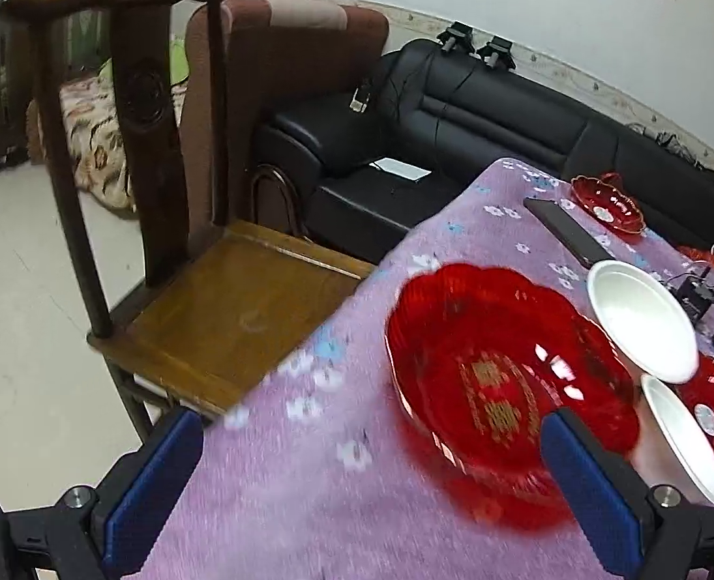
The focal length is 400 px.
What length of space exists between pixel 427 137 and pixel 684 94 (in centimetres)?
116.9

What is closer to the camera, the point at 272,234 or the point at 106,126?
the point at 272,234

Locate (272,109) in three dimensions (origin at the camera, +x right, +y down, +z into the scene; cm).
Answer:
(-29.0, -60.8, 123.7)

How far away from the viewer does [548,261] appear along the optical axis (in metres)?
0.443

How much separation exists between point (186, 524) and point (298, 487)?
0.064 m

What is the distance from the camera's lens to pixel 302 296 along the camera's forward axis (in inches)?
27.98

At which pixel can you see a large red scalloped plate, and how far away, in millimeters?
(503, 381), 268 millimeters

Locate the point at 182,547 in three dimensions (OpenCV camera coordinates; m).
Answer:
(-0.086, 0.125, 0.152)

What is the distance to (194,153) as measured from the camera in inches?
46.47

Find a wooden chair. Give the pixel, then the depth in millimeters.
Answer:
(217, 309), 645 millimeters

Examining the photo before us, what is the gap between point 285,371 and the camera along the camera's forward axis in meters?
0.255

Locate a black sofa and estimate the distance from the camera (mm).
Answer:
(503, 127), 1358 mm

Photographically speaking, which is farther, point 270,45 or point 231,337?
point 270,45

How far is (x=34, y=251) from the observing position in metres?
1.265

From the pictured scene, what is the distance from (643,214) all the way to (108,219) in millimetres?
2200

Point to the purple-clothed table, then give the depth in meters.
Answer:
[346,556], 0.169 meters

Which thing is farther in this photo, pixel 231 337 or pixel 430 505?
pixel 231 337

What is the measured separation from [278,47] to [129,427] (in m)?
1.192

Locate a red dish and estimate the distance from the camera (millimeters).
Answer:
(608,197), 644 millimeters

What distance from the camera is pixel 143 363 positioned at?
20.87 inches

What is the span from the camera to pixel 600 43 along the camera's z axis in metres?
1.191

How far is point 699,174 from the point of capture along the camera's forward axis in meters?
1.114
